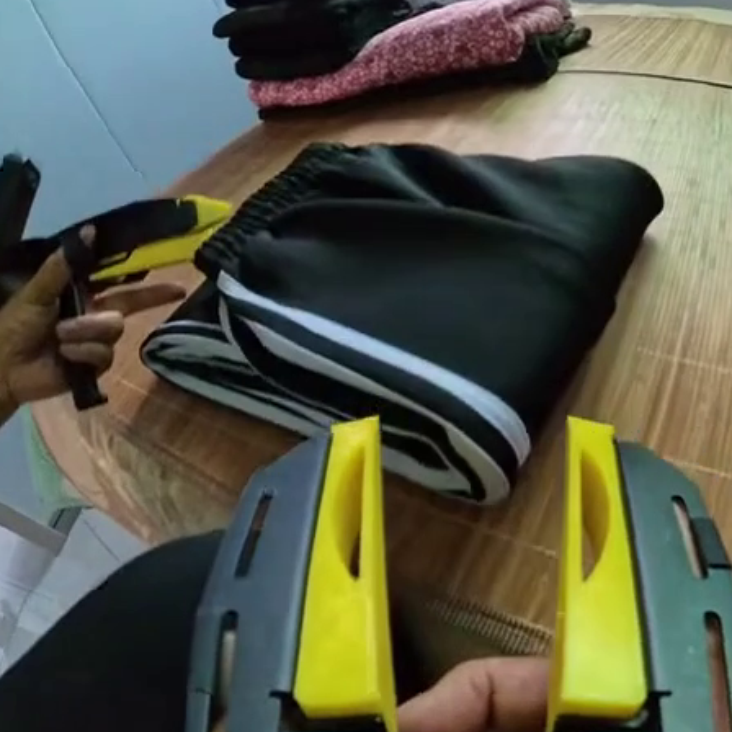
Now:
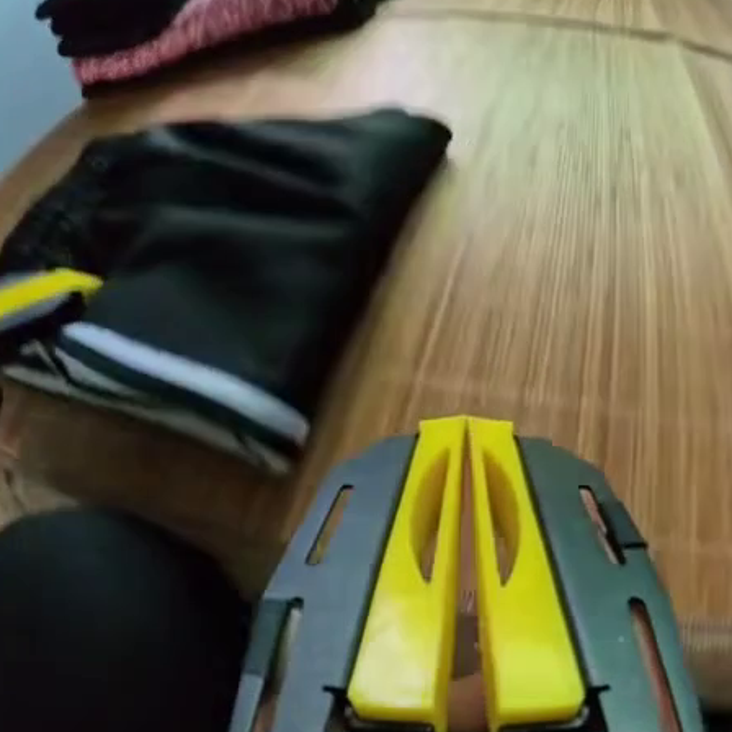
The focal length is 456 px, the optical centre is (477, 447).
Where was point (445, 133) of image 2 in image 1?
[657, 194]
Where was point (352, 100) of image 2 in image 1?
[553, 150]
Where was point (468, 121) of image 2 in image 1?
[674, 186]
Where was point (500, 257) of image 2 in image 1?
[726, 334]
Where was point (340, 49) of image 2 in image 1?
[528, 101]
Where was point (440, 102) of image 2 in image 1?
[644, 163]
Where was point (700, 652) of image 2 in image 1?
out of view
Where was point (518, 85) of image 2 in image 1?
[717, 153]
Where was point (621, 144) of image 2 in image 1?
out of view
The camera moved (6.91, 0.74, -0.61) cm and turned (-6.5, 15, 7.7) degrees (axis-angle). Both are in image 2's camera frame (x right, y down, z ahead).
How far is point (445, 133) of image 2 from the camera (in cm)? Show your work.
In image 1: (657, 194)
Lens distortion: too large to triangulate
Estimated depth ~ 38.2 cm
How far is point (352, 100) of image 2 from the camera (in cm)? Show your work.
In image 1: (553, 150)
Lens distortion: too large to triangulate
Estimated depth ~ 46.3 cm
